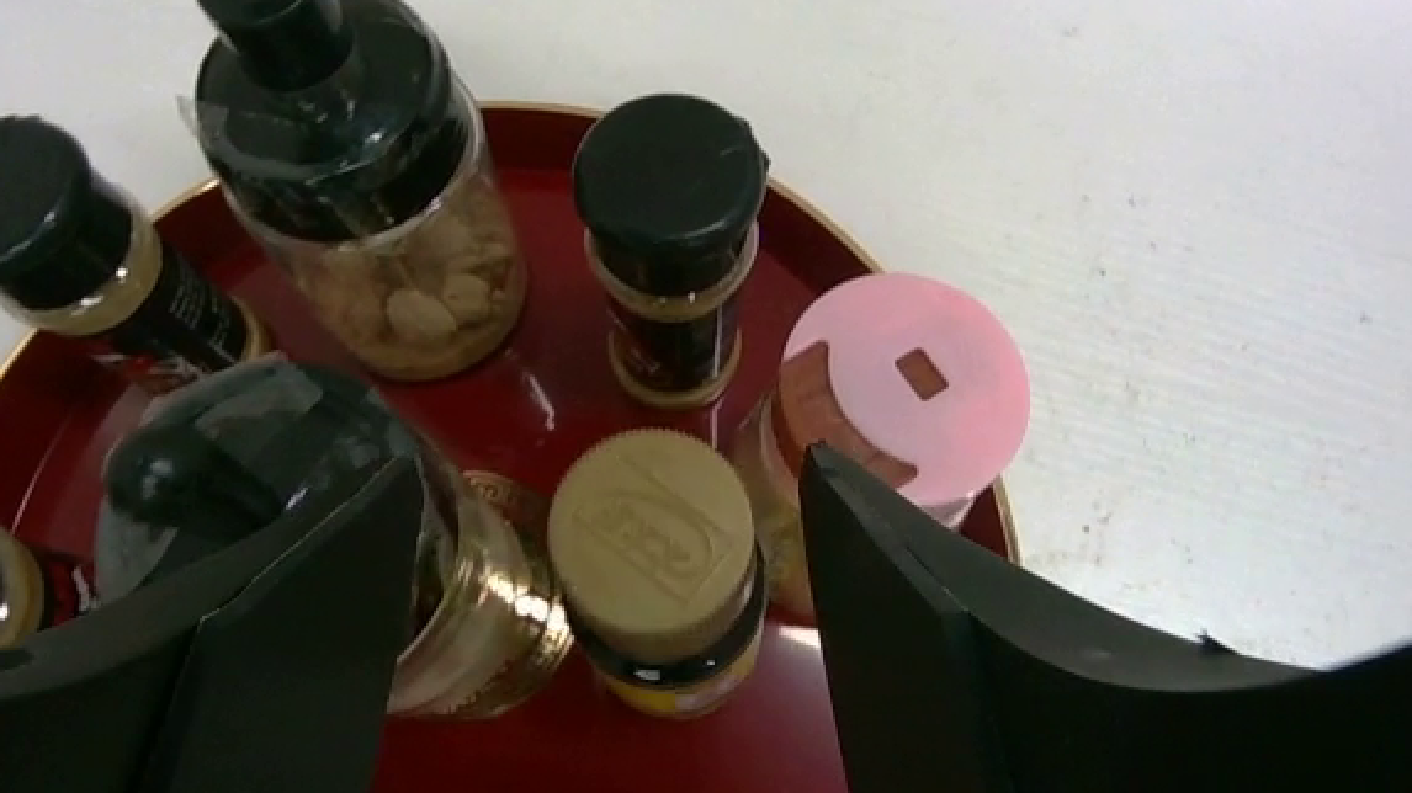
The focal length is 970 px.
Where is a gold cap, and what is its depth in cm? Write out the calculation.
Position in the image: (649, 518)
Edge pixels: (650, 429), (650, 661)
Span in the image = 661 − 429 = 232 px
Real span ≈ 3.2 cm
Depth = focal length × real span ÷ span in the image = 970 × 3.2 ÷ 232 = 13.4 cm
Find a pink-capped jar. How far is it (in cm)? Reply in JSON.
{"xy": [900, 375], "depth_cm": 18.0}
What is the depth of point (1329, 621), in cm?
26.3
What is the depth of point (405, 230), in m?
0.224
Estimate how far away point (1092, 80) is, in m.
0.333
